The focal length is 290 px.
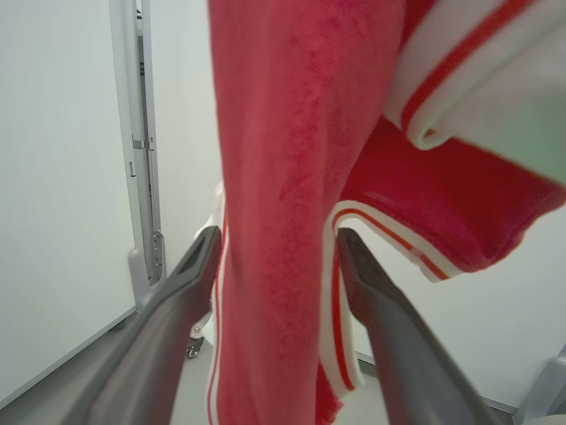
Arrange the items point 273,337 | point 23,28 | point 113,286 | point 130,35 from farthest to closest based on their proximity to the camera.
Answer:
point 113,286 → point 130,35 → point 23,28 → point 273,337

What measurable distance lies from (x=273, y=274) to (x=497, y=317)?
2.154 ft

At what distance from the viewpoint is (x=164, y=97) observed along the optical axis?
673mm

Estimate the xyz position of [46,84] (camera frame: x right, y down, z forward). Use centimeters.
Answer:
(-38.9, -21.2, 44.2)

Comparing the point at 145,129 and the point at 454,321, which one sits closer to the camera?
the point at 454,321

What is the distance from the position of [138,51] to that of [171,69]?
0.076 meters

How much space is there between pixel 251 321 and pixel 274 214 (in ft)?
0.135

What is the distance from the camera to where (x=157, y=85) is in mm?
671

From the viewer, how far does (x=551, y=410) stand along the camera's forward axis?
55.9 centimetres

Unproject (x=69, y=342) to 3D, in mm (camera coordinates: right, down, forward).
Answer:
(-464, 284, 592)

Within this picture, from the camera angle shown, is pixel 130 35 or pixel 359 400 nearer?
pixel 130 35

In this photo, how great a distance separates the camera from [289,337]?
103 mm

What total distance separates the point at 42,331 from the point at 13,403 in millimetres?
201

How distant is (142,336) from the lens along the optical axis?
6.4 centimetres

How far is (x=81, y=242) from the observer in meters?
0.571

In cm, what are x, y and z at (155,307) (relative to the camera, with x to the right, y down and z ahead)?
(-3.3, 2.5, 7.3)

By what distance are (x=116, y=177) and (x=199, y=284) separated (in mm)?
636

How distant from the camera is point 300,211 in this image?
0.093m

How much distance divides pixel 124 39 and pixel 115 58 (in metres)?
0.051

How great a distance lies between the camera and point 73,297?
581 mm

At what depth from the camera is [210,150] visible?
68.3cm

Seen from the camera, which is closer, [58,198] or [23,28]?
[23,28]

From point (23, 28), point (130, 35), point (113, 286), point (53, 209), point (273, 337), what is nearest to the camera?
point (273, 337)
